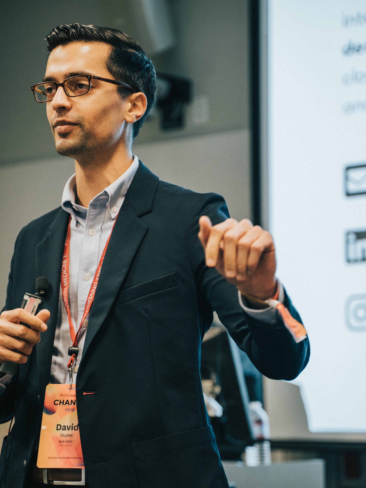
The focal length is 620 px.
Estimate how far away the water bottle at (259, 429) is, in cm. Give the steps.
Endpoints: (255, 400), (257, 465)
Actual size ≈ 27.8 cm
Size in the image = √((257 - 255)² + (465 - 400)²) = 65 px
Depth = focal length · actual size / size in the image = 620 · 27.8 / 65 = 265.2 cm
